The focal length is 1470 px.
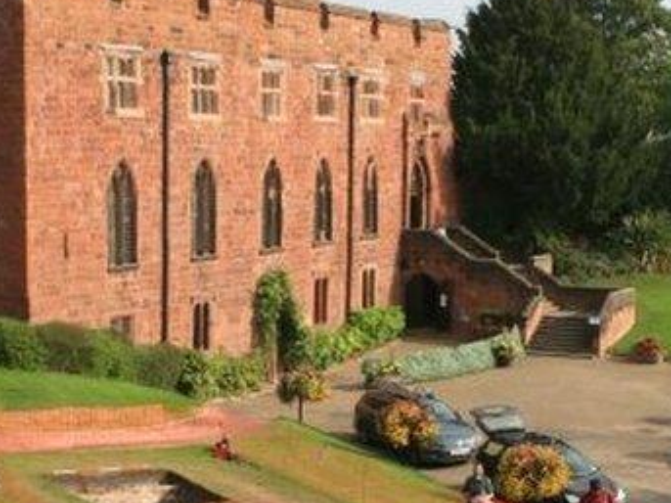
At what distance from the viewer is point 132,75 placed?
36.9 m

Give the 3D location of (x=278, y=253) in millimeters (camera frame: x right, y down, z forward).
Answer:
(-1706, 70, 44361)

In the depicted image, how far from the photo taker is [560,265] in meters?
54.3

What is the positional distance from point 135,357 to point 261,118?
10514 mm

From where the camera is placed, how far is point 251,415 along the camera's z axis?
34513 millimetres

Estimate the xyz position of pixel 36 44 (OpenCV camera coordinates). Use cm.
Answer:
(-673, -464, 3343)

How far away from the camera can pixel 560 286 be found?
48974 mm

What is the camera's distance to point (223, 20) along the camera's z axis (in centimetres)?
4061

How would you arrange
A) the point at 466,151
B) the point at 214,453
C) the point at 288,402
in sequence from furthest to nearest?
the point at 466,151, the point at 288,402, the point at 214,453

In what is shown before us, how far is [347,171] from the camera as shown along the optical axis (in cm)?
4826

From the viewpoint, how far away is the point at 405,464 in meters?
29.7

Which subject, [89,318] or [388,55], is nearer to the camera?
[89,318]

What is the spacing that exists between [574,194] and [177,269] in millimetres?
20431

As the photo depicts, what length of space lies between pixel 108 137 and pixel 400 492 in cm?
1377

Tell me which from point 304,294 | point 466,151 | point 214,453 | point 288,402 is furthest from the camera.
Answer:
point 466,151

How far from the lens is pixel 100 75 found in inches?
1405

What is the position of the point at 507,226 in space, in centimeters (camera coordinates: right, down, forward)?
(653, -94, 5616)

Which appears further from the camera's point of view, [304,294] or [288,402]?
[304,294]

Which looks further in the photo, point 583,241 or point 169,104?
point 583,241

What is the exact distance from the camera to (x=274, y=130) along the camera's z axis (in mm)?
43760

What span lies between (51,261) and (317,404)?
25.2 feet

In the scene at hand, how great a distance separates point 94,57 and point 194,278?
7281mm

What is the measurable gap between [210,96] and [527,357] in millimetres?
12910
